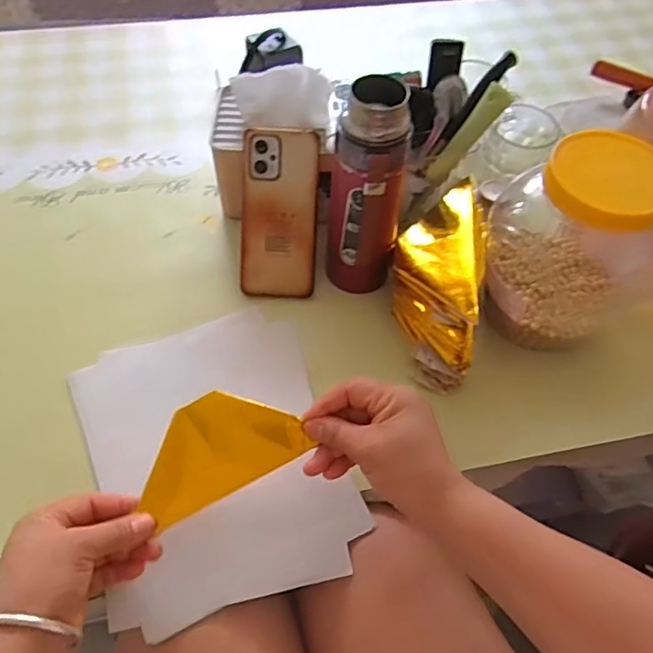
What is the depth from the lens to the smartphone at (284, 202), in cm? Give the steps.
Edges: (282, 129), (276, 297)
Actual size across the view ≈ 16.9 cm
Apparent size = √((282 - 276)² + (297 - 129)²) = 168 px
Focal length ≈ 580 px
Depth = focal length × actual size / apparent size = 580 × 16.9 / 168 = 58.3 cm
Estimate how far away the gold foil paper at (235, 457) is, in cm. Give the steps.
Edges: (137, 511), (302, 421)
Actual size across the view ≈ 14.5 cm
Apparent size = √((302 - 137)² + (511 - 421)²) = 188 px
Depth = focal length × actual size / apparent size = 580 × 14.5 / 188 = 44.7 cm
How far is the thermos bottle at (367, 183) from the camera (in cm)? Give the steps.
Edges: (383, 74), (351, 293)
Actual size across the view ≈ 20.3 cm
Apparent size = √((383 - 351)² + (293 - 74)²) = 221 px
Depth = focal length × actual size / apparent size = 580 × 20.3 / 221 = 53.3 cm
